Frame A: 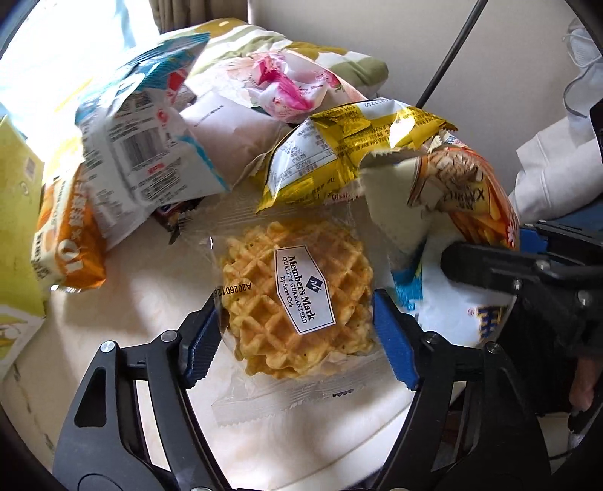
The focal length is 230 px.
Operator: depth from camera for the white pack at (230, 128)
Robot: roughly 14.0 centimetres
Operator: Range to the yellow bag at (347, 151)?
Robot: roughly 9.7 centimetres
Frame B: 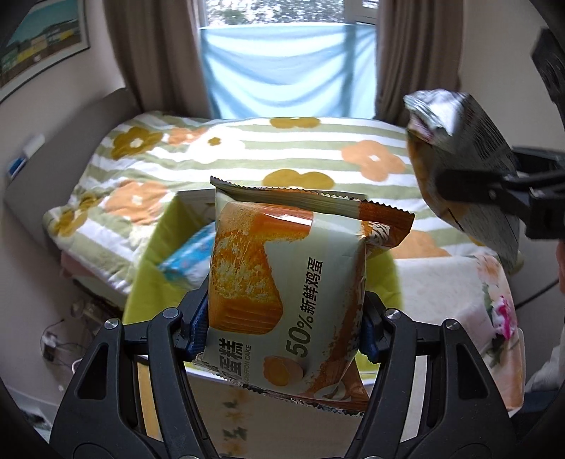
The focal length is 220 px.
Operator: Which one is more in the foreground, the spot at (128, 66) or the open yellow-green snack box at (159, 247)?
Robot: the open yellow-green snack box at (159, 247)
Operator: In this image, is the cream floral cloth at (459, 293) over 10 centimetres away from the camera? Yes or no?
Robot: yes
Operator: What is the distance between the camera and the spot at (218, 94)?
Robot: roughly 122.7 centimetres
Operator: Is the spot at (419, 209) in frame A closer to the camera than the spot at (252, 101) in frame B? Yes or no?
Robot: yes
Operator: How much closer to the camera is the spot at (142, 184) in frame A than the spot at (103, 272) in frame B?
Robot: 42.4 centimetres
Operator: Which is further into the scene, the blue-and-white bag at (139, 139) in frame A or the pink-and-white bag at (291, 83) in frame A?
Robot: the pink-and-white bag
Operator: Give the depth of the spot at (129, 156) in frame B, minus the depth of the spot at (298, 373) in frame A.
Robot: 78.1 centimetres
